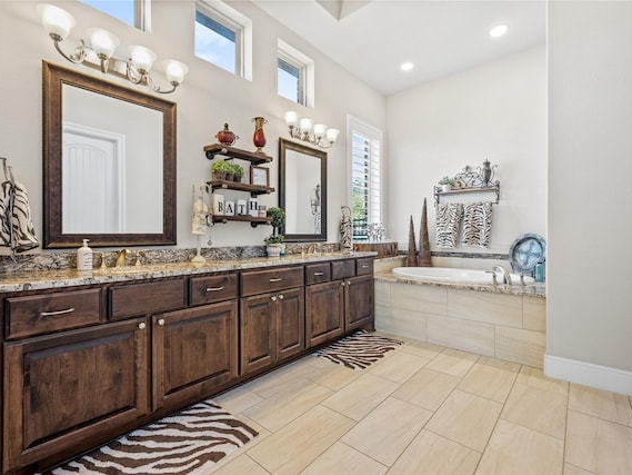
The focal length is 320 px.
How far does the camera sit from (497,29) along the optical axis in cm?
331

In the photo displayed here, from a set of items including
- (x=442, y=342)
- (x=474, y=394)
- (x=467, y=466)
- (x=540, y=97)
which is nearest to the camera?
(x=467, y=466)

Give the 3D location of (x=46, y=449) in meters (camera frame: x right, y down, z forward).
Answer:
(-1.17, 0.92, 1.35)

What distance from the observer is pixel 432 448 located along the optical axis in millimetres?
1612

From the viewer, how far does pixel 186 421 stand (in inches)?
71.5

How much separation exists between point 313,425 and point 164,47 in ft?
8.86

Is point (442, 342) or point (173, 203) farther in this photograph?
point (442, 342)

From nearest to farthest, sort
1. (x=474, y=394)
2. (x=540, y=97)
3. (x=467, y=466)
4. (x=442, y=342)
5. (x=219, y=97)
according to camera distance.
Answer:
(x=467, y=466) < (x=474, y=394) < (x=219, y=97) < (x=442, y=342) < (x=540, y=97)

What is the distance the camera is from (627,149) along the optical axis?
222 centimetres

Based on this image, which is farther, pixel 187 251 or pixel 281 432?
pixel 187 251

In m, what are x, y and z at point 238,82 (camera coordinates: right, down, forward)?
(-0.68, -1.35, 2.77)

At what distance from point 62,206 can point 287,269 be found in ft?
4.84

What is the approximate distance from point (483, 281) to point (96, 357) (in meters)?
3.42

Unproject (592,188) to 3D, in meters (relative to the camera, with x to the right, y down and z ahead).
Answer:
(1.95, -0.35, 2.33)

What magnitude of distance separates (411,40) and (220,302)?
3317 mm

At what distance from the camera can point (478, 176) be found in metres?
4.05

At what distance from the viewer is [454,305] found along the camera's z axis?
3049 mm

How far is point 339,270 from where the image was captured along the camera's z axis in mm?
3003

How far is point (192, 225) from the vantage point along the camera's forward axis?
7.88ft

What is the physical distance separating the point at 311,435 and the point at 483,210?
3.29m

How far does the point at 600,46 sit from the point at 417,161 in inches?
92.8

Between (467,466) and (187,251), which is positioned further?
(187,251)

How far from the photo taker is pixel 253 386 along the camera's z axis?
2.24 meters
